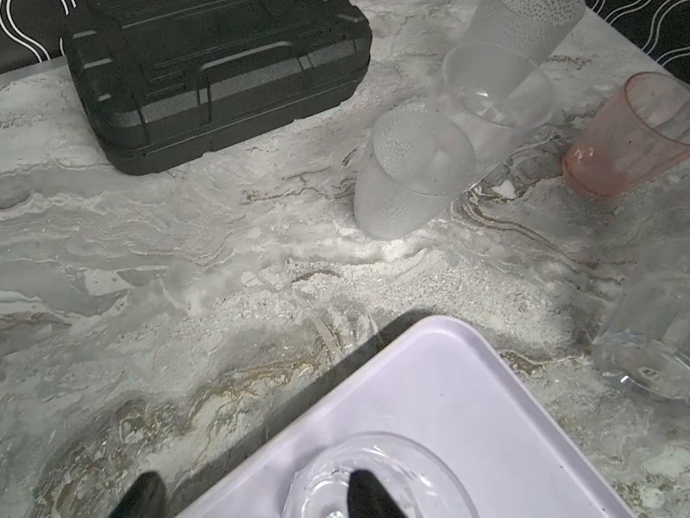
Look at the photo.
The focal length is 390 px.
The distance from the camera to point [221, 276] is 288 millimeters.
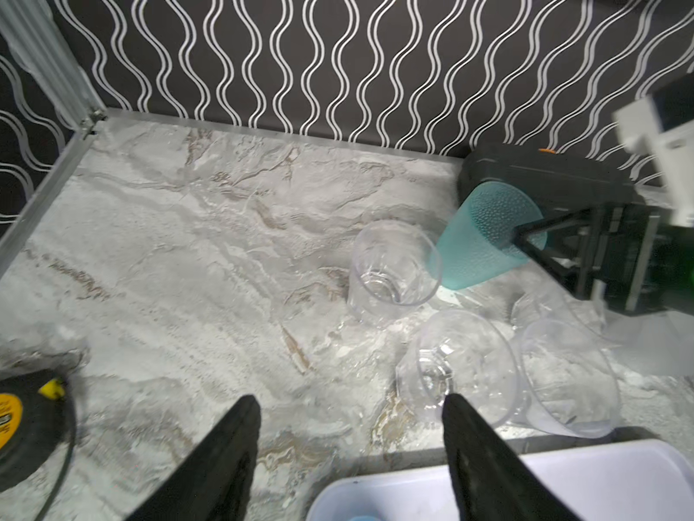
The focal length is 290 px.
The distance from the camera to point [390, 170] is 440 millimeters.
